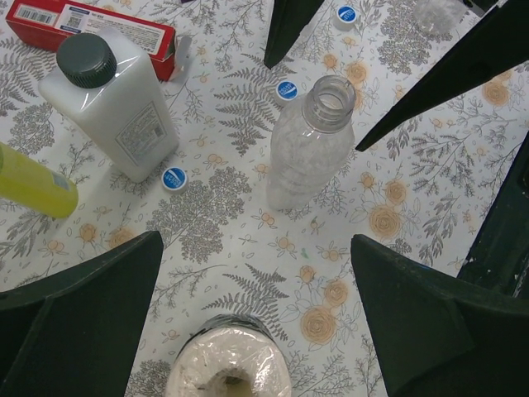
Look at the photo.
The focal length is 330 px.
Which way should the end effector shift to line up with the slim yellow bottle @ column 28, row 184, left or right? It's left for the slim yellow bottle @ column 28, row 184.
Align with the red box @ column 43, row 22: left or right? Left.
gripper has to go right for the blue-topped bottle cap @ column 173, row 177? No.
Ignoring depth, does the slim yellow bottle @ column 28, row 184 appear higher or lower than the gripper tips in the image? The slim yellow bottle @ column 28, row 184 is higher in the image.
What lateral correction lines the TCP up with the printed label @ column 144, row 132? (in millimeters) Roughly 107 millimeters left for the printed label @ column 144, row 132.
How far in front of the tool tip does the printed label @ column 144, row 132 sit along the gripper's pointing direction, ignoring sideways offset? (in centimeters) 16.3 centimeters ahead.
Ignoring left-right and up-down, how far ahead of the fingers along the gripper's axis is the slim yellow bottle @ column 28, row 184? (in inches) Around 4.3 inches to go.
